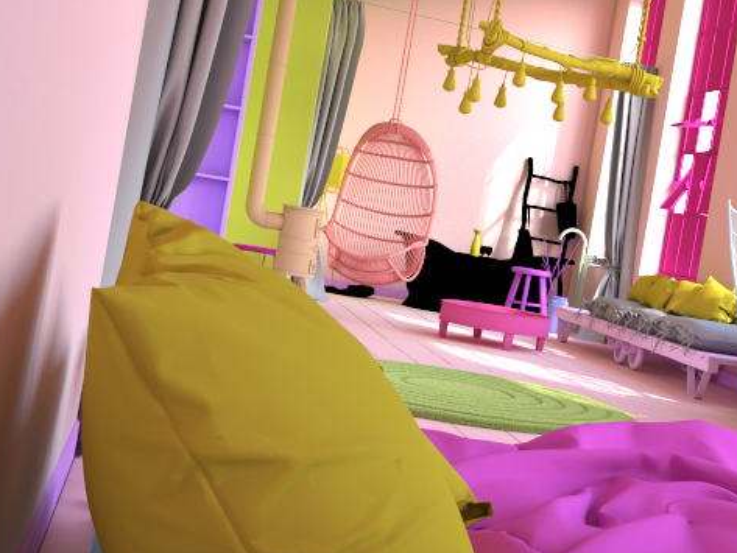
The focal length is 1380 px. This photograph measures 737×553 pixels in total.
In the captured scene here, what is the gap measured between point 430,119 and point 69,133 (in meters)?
12.6

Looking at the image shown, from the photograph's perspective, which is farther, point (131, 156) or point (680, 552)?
point (131, 156)

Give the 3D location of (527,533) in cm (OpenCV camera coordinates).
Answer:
(26, 43, 228)

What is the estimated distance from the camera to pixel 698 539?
2.45m

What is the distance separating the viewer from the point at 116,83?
3.44m

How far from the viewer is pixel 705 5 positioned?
1280cm

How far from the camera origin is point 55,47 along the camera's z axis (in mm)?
1880

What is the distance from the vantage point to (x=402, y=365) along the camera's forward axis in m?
7.77

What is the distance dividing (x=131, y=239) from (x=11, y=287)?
1.03 feet

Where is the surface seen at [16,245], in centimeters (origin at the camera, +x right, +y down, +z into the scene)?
(-44, -4, 181)

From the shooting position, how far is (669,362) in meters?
11.7

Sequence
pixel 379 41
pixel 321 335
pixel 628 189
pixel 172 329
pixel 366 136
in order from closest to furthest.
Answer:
pixel 172 329 < pixel 321 335 < pixel 366 136 < pixel 628 189 < pixel 379 41

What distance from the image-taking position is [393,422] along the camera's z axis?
169cm

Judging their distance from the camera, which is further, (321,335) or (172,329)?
(321,335)

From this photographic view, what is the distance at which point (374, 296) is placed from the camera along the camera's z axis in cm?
1460

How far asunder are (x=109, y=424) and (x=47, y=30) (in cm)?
57

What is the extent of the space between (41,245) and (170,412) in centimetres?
81

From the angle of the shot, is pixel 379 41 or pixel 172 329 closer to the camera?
pixel 172 329

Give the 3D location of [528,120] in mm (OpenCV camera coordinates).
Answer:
(1749, -1702, 14974)

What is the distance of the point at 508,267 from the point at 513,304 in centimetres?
40

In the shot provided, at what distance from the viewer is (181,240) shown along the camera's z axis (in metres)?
1.95

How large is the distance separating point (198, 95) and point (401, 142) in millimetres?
6677

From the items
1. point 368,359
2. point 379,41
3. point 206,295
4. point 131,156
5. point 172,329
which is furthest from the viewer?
point 379,41
